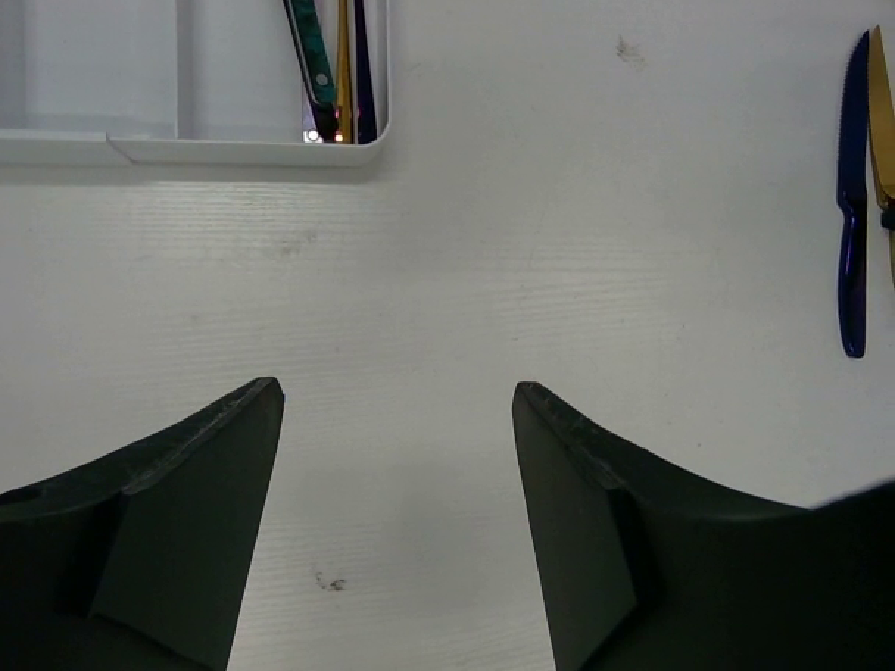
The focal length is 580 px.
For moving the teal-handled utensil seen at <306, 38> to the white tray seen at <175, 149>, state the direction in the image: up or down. down
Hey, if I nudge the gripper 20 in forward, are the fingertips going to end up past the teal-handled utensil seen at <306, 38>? Yes
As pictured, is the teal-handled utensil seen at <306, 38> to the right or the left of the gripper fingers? left
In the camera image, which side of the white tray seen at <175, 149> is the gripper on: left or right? right
